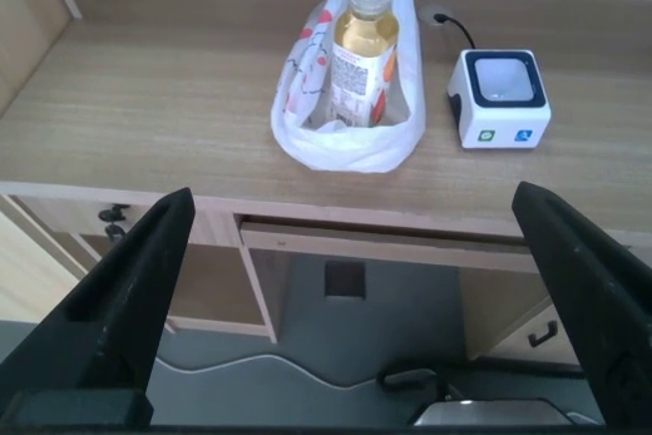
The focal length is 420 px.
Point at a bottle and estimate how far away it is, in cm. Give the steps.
Position in the image: (368, 26)
Edge pixels: (332, 51), (396, 57)
Size in pixels = √((396 − 332)² + (57 − 51)²) = 64 px
Actual size ≈ 6.7 cm
Distance = focal length × actual size / size in pixels = 420 × 6.7 / 64 = 44.0 cm
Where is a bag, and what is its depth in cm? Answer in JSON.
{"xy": [334, 147], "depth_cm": 42.1}
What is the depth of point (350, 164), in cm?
44.9
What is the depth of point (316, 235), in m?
0.56
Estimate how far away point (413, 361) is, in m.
1.07
